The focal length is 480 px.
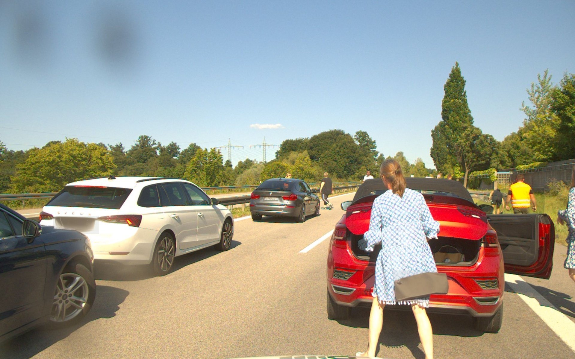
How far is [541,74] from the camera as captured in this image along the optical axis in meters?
37.8

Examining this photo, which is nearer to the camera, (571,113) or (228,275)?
(228,275)

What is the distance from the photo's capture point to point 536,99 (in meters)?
37.7

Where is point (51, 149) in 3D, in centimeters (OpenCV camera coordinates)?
(-2126, -230, 4280)

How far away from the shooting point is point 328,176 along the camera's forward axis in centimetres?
2422

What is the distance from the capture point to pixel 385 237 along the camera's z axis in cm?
400

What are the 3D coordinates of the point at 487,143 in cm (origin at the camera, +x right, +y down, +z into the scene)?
(1926, -312, 4776)

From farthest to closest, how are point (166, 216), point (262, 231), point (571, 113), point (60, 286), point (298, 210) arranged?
point (571, 113) → point (298, 210) → point (262, 231) → point (166, 216) → point (60, 286)

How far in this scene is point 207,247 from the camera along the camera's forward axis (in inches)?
352

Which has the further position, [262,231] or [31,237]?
[262,231]

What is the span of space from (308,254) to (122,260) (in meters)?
4.21

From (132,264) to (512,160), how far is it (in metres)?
46.6

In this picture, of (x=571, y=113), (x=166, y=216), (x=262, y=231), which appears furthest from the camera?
(x=571, y=113)

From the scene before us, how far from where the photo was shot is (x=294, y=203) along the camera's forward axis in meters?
16.2

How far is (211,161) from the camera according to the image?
73785 mm

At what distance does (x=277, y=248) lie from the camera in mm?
10496

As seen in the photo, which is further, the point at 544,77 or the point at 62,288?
the point at 544,77

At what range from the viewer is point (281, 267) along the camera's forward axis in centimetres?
823

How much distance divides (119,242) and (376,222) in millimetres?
4024

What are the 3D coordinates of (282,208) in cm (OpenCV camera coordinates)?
(-32, 102, 1603)

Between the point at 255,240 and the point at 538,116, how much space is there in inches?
1178

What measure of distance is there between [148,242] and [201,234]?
1851 mm

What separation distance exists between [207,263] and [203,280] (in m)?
1.33
